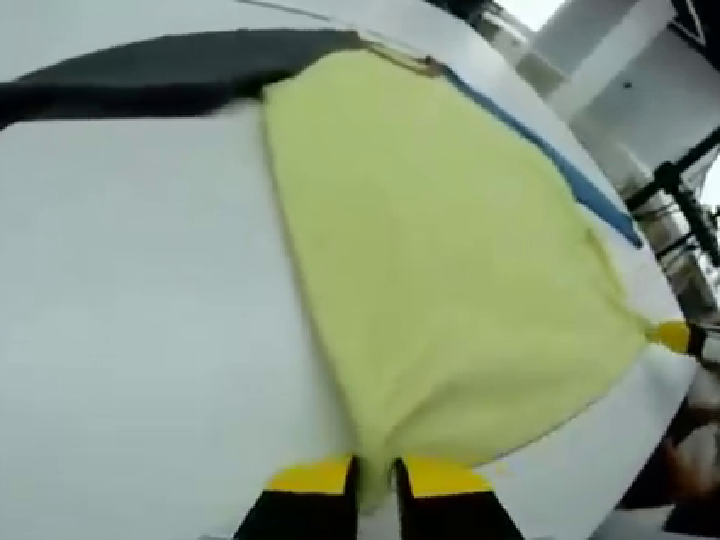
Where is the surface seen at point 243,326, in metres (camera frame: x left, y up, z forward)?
(0.046, -0.022, 0.135)

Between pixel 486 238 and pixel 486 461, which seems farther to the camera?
pixel 486 238

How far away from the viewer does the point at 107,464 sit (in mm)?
83

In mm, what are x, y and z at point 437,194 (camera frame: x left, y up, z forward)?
(-50, 50, 231)

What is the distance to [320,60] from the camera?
288 mm

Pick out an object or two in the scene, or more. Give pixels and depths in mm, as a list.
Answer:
- white table [72,330]: 101 mm

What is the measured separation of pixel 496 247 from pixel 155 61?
27.5cm

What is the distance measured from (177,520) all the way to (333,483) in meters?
0.055

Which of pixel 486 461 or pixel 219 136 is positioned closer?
pixel 486 461

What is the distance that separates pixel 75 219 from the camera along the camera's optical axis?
125mm

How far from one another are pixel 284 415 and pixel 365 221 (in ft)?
0.355

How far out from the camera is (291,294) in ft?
0.501

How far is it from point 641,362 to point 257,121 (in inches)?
15.77

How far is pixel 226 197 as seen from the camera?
0.548ft

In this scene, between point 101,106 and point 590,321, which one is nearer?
point 101,106

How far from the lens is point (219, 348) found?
125 mm

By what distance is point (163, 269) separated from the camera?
13.3 centimetres

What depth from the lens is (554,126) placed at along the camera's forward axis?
595 mm
